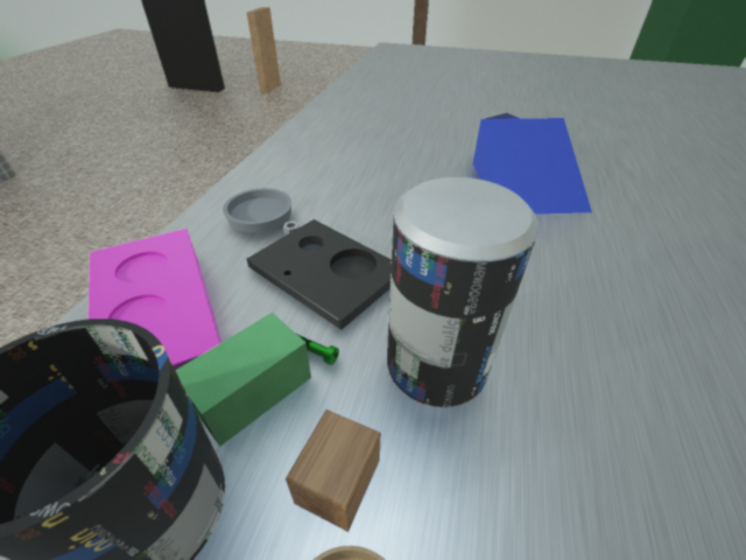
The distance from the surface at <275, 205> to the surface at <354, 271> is 130 mm.
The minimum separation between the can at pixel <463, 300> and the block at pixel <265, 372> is 49 mm.
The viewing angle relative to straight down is 48°.
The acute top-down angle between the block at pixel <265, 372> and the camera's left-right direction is 45°.
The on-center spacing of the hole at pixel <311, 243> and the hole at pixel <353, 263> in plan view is 46 mm.
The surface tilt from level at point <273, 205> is 1°.
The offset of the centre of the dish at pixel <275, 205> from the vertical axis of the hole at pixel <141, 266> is 128 mm.
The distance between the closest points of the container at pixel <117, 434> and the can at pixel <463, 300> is 104 mm.
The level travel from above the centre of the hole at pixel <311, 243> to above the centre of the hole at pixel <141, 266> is 130 mm.
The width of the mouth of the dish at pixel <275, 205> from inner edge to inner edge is 58 mm.
